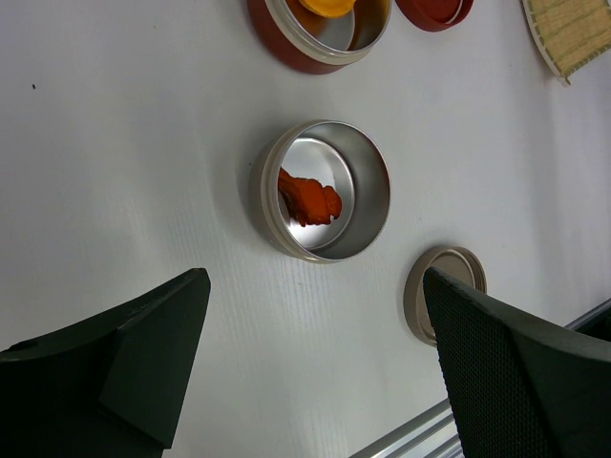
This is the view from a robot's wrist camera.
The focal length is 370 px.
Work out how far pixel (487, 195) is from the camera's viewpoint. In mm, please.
About 463 mm.
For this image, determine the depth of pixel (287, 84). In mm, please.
About 324 mm.
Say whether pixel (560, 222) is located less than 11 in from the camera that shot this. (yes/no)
No.
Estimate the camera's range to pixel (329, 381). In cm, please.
About 35.8 cm.
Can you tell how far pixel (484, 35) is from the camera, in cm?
About 45.2 cm.
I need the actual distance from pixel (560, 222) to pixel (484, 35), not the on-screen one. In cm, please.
About 29.5 cm.
